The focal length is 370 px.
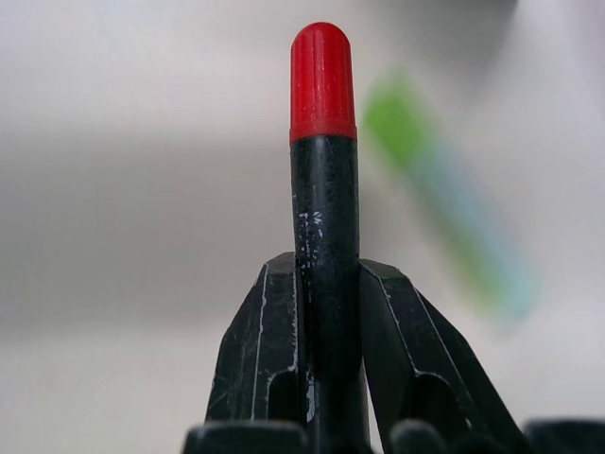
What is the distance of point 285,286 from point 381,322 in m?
0.021

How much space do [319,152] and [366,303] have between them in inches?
1.48

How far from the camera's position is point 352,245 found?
0.299 feet

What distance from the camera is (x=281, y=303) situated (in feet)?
0.234

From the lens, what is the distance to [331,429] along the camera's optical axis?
8.3cm

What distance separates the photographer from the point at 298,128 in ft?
0.311

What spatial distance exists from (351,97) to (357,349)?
0.208 ft

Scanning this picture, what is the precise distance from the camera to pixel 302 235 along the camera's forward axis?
0.303 ft

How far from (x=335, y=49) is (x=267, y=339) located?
0.074 metres

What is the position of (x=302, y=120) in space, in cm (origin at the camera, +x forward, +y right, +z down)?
(9.4, 0.1, -2.7)

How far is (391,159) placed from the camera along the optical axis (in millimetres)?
172

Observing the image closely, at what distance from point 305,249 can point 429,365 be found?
0.131ft

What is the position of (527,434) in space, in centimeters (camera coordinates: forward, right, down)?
(5.3, 3.3, 3.0)

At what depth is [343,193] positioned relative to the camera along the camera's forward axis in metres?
0.091

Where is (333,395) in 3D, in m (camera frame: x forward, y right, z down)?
(0.084, 0.008, 0.038)

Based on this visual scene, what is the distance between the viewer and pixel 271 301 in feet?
0.237

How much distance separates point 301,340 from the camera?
0.210 feet

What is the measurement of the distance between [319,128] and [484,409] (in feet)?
0.221
